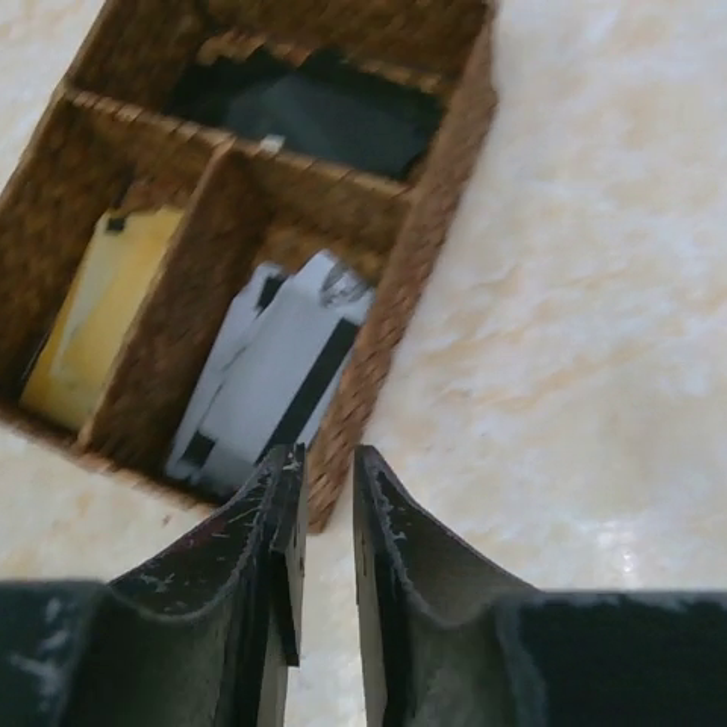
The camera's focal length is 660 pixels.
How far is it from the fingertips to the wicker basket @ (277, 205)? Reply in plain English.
The gap is 21.6 cm.
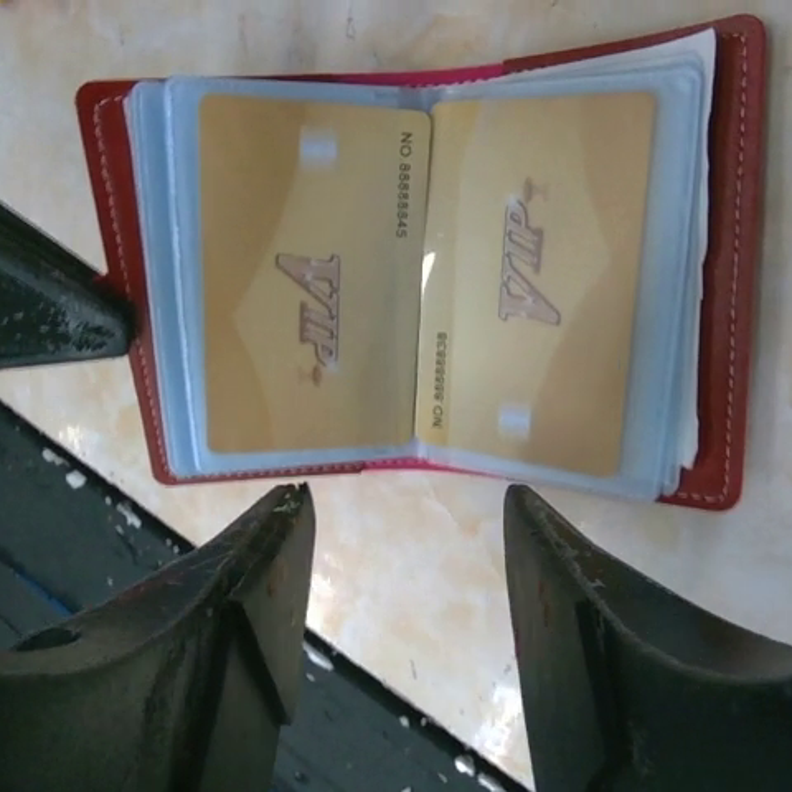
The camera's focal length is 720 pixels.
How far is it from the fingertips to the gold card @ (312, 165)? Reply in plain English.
The gap is 7.9 cm.
